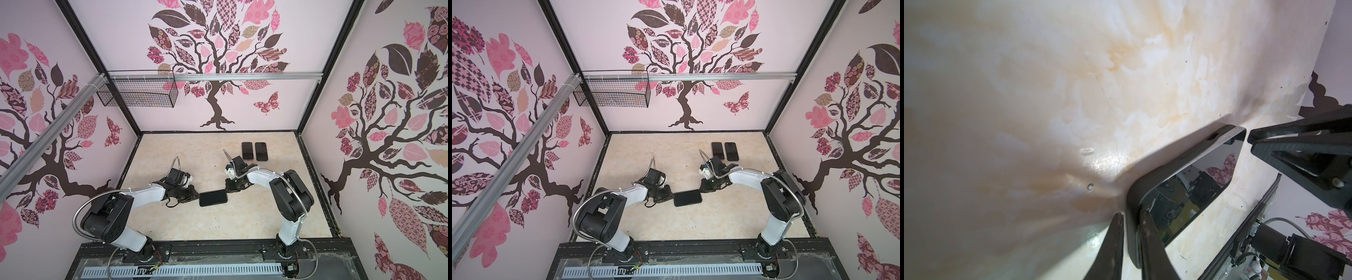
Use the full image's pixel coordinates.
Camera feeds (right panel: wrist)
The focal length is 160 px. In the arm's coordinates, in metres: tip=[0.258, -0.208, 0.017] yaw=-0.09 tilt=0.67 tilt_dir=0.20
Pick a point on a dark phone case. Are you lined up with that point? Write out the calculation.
Dark phone case: pixel (1132, 213)
Going straight down, the gripper lands at: (1129, 223)
Error right in the picture ≈ 0.002 m
Error up in the picture ≈ 0.006 m
Picture right, in the arm's axes = (cos(yaw), sin(yaw)) = (cos(-0.09), sin(-0.09)) = (0.996, -0.090)
Picture up, in the arm's axes = (-sin(yaw), cos(yaw)) = (0.090, 0.996)
Move = error right · picture right + error up · picture up = 0.002 · (0.996, -0.090) + 0.006 · (0.090, 0.996) = (0.003, 0.006) m
Target = tip + move = (0.258, -0.208) + (0.003, 0.006) = (0.261, -0.202) m
Length of the move = √(0.003² + 0.006²) = 0.007 m
Lined up (within 0.02 m)? 0.007 < 0.02, so yes
